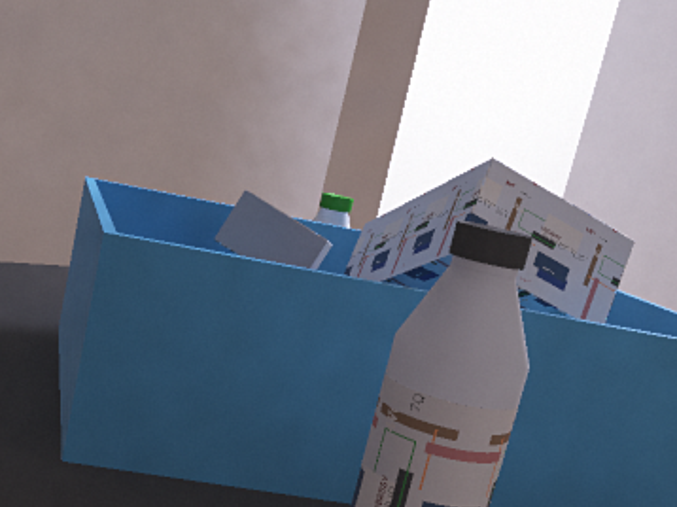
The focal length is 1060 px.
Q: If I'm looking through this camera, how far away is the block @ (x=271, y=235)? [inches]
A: 30.5 inches
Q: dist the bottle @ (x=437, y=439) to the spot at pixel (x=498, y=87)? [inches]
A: 62.9 inches
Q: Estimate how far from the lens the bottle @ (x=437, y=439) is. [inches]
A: 16.5 inches
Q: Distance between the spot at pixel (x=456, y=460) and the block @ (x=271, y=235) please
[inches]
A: 14.9 inches
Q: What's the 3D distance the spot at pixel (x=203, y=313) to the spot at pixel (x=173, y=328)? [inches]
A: 0.7 inches
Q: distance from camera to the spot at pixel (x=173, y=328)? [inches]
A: 20.8 inches
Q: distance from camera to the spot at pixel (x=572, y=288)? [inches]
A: 24.9 inches
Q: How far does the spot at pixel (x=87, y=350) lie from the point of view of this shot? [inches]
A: 20.4 inches
